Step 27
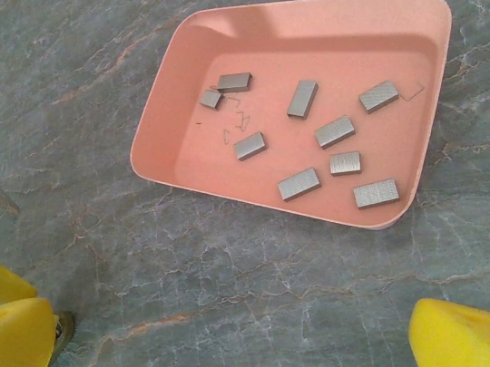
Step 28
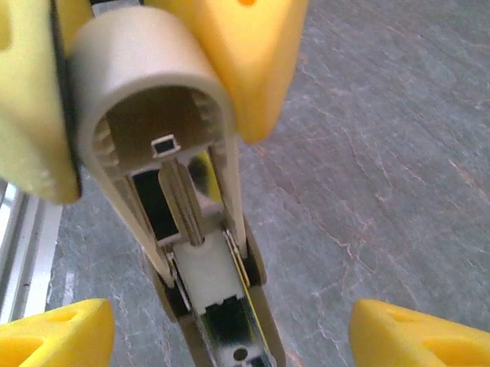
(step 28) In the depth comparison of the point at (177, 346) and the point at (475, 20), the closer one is the point at (177, 346).
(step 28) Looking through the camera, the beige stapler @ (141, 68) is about 40 mm away.
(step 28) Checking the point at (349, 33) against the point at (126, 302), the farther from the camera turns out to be the point at (349, 33).
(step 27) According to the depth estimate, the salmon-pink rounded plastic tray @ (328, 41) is 241 mm from the camera.
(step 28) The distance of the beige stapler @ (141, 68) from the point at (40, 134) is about 13 mm.
